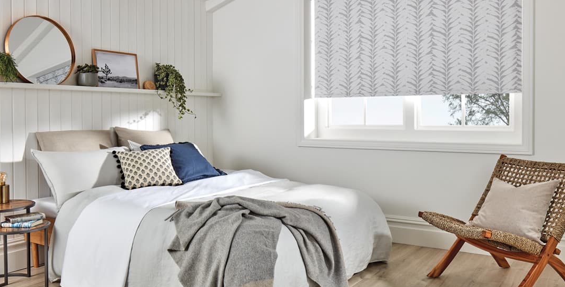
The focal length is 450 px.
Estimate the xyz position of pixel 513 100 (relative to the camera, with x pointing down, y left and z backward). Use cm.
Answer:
(-33, -178, -344)

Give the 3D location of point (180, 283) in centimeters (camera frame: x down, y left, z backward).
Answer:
(70, 51, -223)

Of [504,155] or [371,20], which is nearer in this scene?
[504,155]

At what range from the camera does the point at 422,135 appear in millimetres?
3848

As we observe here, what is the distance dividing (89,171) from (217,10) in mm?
2495

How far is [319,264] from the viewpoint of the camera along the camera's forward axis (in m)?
2.38

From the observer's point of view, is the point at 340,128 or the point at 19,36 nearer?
the point at 19,36

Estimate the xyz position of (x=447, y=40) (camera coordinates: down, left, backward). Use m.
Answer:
(-0.82, -1.32, -3.57)

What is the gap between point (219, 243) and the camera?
2152 mm

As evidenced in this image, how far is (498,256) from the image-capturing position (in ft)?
9.98

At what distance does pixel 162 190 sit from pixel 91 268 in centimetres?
69

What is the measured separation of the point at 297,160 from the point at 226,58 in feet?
4.69

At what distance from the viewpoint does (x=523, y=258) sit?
250 centimetres

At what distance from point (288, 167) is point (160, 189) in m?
1.61

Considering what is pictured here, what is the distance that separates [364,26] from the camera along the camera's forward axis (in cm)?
397

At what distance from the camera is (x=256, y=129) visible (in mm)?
4676

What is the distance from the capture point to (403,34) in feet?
12.3

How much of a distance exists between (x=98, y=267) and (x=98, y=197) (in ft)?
1.62

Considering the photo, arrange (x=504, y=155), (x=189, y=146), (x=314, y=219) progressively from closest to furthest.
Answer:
1. (x=314, y=219)
2. (x=504, y=155)
3. (x=189, y=146)

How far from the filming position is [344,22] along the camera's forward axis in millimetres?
4090

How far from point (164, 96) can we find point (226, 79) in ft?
2.47

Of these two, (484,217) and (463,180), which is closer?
(484,217)

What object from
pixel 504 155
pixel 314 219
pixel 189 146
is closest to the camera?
pixel 314 219
